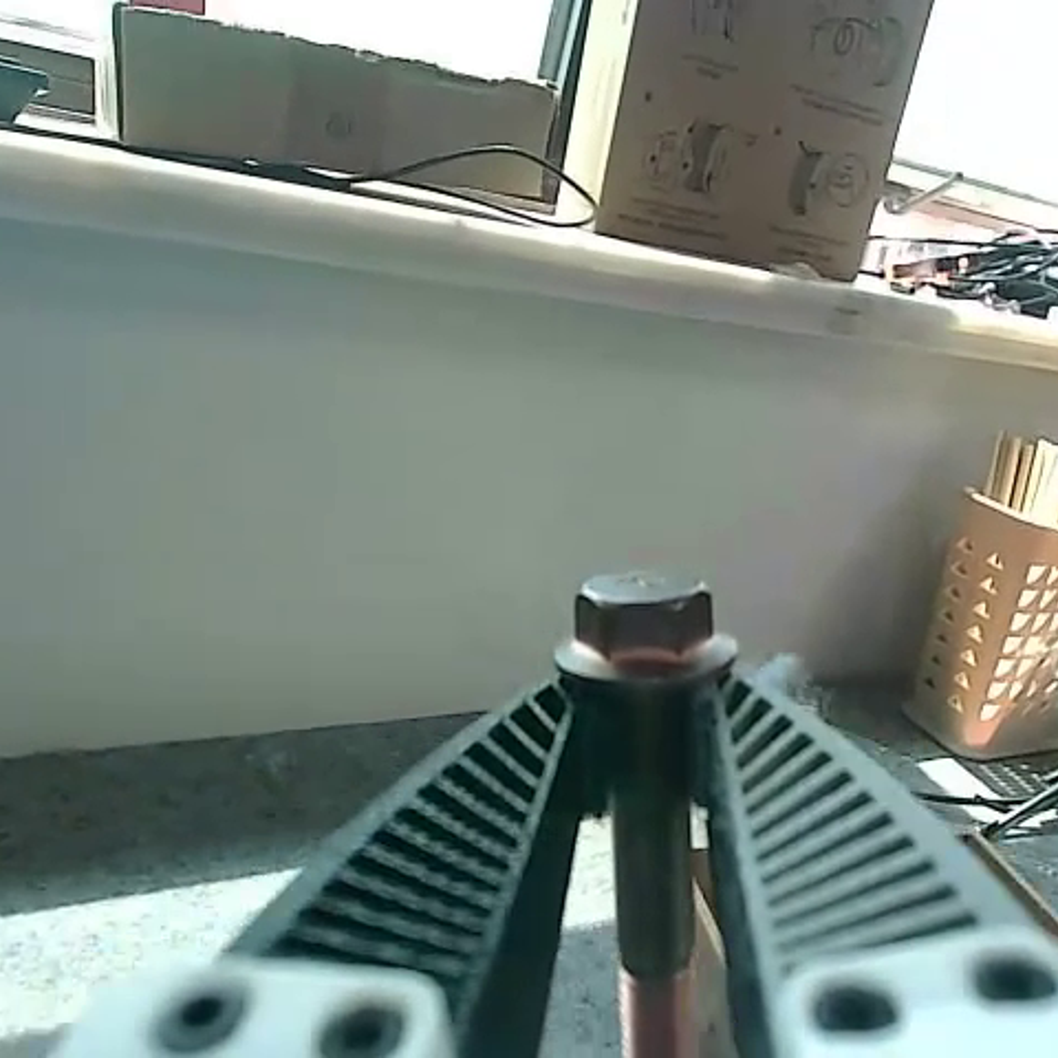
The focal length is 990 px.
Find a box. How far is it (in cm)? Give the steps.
Location: (735, 122)
Edge pixels: (581, 87), (894, 141)
Size in pixels = √((894 − 581)² + (141 − 87)²) = 318 px
Actual size ≈ 19.6 cm
Distance = focal length × actual size / size in pixels = 990 × 19.6 / 318 = 61.0 cm
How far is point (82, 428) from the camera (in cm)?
42.1
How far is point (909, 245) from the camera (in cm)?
73.8
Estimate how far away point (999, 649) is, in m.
0.620
